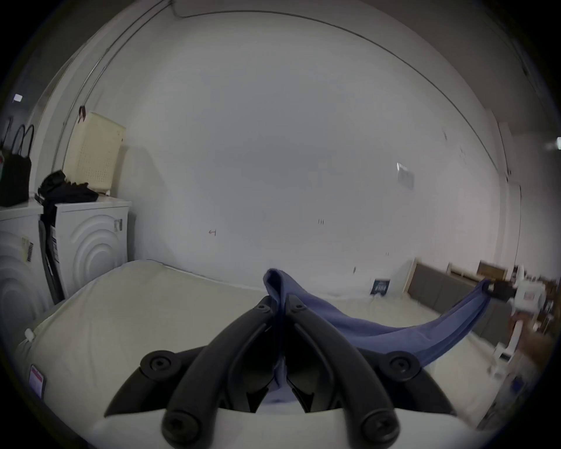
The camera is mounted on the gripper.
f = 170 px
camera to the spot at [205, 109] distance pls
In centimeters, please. 87.6 centimeters from the camera.
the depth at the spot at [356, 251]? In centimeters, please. 109.3 centimeters from the camera.
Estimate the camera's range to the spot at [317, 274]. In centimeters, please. Maybe 107.5 centimeters.
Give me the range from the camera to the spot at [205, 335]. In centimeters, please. Roughly 43.4 centimeters.
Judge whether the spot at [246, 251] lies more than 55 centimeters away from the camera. yes
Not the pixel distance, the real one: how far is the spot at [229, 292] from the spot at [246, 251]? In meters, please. About 0.309 meters, straight-line.
